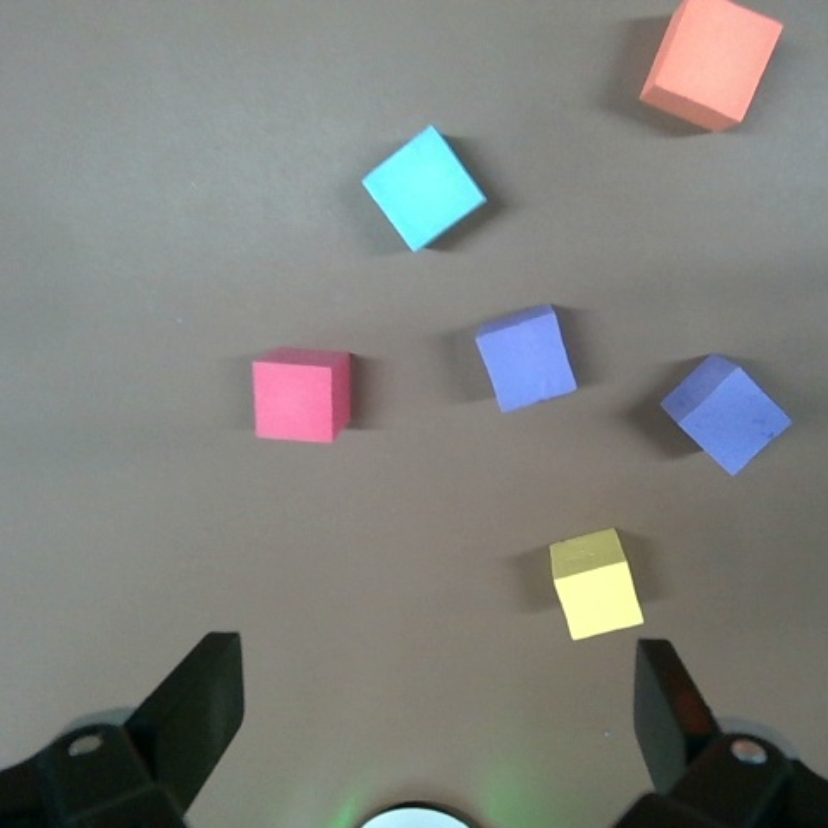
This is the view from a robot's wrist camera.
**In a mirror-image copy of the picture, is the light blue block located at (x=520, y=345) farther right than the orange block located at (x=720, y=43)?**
Yes

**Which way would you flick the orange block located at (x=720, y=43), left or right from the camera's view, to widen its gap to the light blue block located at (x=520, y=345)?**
Right

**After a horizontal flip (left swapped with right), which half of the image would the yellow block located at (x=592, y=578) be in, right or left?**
Left

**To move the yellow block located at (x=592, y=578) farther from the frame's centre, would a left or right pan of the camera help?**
Left

